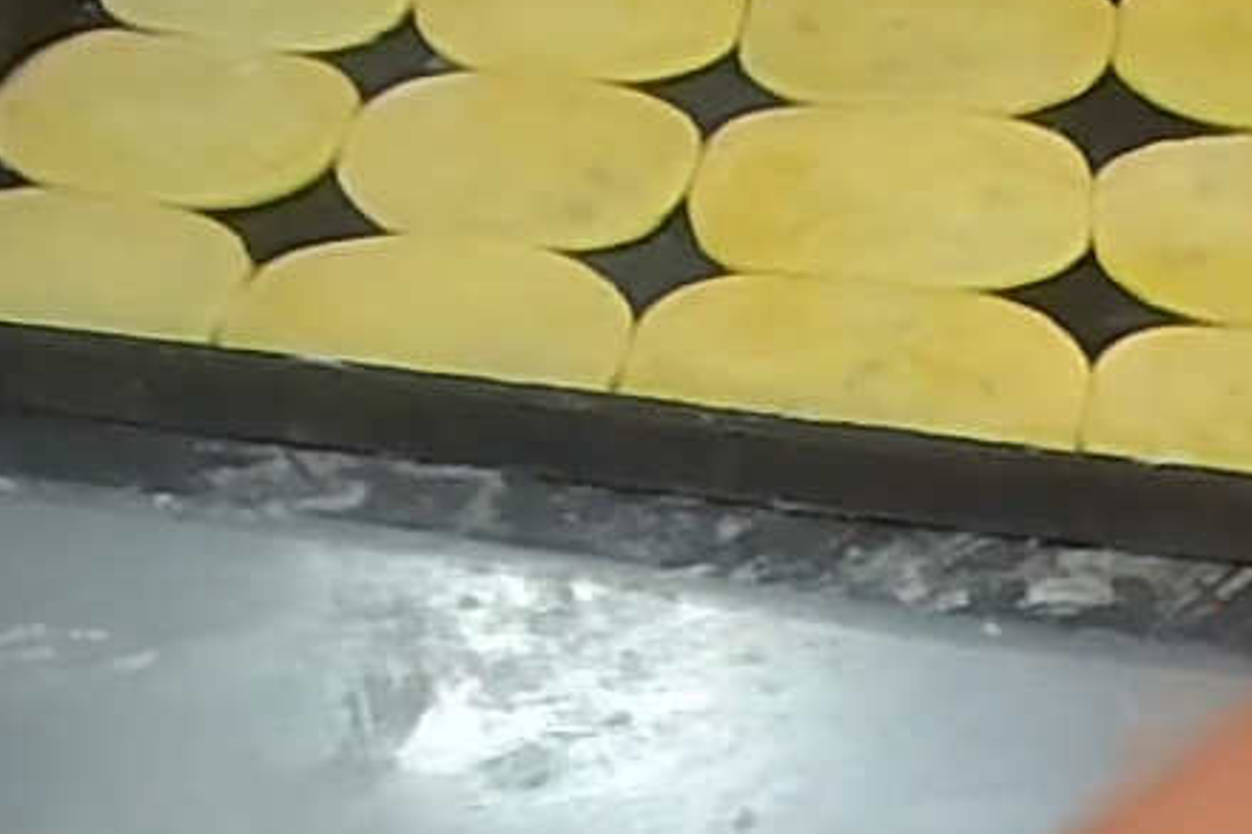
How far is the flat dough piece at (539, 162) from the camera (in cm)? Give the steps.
Edges: (343, 140), (691, 179)
True size: about 12.9 cm
Size in the image = sqrt((691 - 343)^2 + (179 - 140)^2) = 350 px
Focal length: about 1740 px
Depth = focal length * true size / size in the image = 1740 * 12.9 / 350 = 64.1 cm
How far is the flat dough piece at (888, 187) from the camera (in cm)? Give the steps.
Edges: (691, 185), (1090, 210)
True size: about 14.5 cm
Size in the image = sqrt((1090 - 691)^2 + (210 - 185)^2) = 400 px
Depth = focal length * true size / size in the image = 1740 * 14.5 / 400 = 63.1 cm
